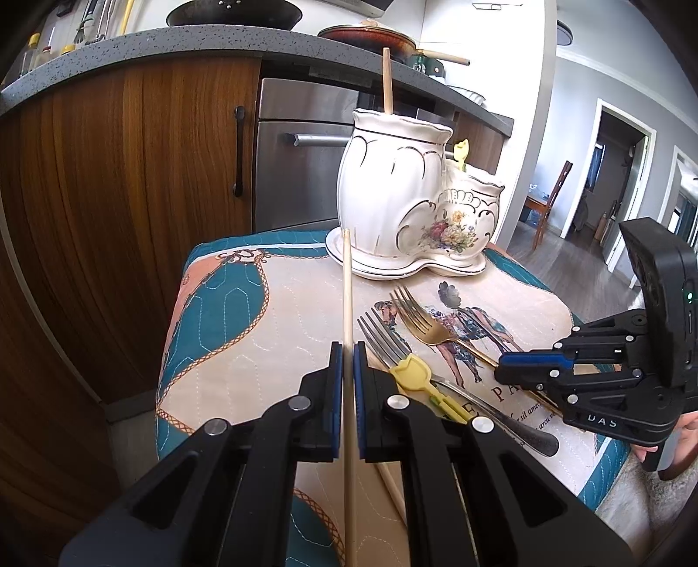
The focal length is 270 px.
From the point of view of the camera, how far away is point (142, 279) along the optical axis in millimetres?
366

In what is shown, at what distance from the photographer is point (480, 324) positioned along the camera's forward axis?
0.225 meters

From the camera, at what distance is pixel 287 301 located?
0.701ft

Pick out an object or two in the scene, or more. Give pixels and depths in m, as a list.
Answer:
- wooden chopstick [347,284]: 0.162 m
- wooden cabinet [130,175]: 0.272 m
- white ceramic double holder [392,192]: 0.189 m
- steel dishwasher [296,175]: 0.460 m
- yellow utensil [461,153]: 0.259 m

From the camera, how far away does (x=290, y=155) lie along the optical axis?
16.90 inches

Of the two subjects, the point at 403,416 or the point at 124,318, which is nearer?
the point at 403,416

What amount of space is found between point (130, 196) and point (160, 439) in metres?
0.360

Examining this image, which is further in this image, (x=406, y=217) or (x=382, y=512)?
(x=406, y=217)

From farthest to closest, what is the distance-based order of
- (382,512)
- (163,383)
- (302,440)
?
(163,383) → (382,512) → (302,440)

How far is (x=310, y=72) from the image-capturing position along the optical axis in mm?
412

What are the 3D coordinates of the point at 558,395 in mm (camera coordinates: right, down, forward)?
(132, 68, 117)

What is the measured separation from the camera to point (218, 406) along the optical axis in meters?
0.131

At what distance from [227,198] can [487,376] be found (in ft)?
1.431

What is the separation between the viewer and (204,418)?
0.122 m

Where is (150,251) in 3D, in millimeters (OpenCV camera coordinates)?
(-321, -57, 355)

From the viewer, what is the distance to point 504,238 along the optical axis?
1145 mm

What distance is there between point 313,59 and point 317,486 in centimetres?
52.1

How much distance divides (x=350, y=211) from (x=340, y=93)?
0.356m
